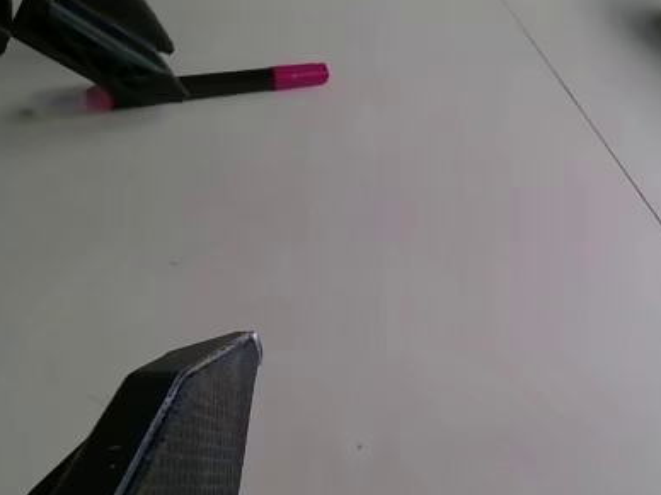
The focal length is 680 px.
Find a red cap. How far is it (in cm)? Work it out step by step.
Location: (307, 75)
Edges: (275, 78), (329, 73)
Apparent span = sqrt((329 - 275)**2 + (78 - 73)**2) = 54 px
Actual span ~ 3.1 cm
Depth = focal length * actual span / apparent span = 680 * 3.1 / 54 = 39.0 cm
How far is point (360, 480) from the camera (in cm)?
22.8
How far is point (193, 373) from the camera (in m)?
0.078
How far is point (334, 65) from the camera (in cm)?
39.3
